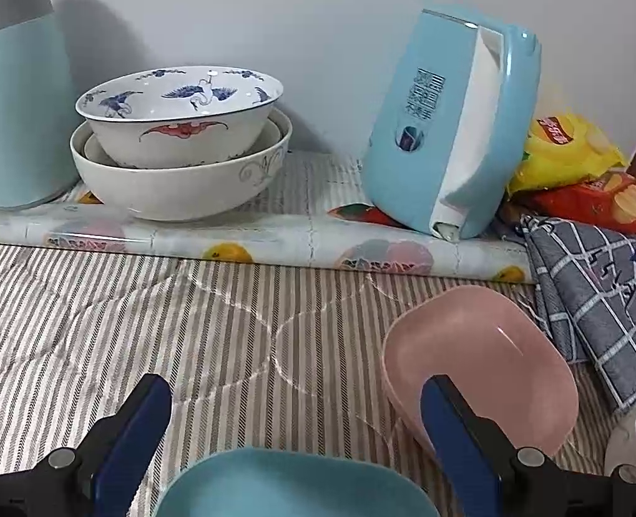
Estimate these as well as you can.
Question: camera to the surface at (119, 448) distance pls
(in inches)
Answer: 2.8 in

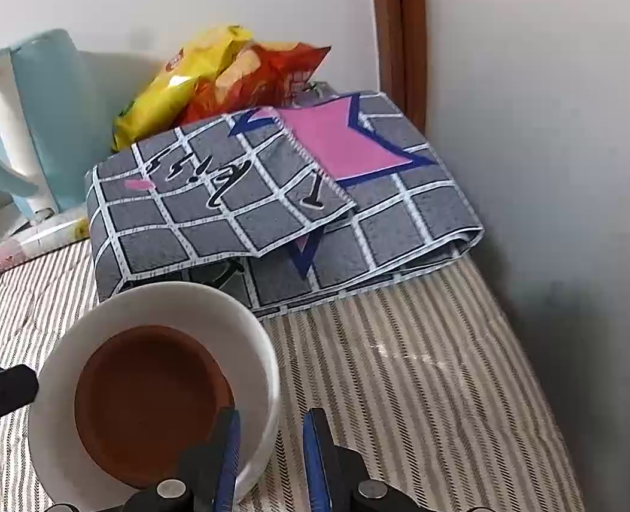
Question: camera to the surface at (155, 104) distance pls
(in inches)
Answer: 13.3 in

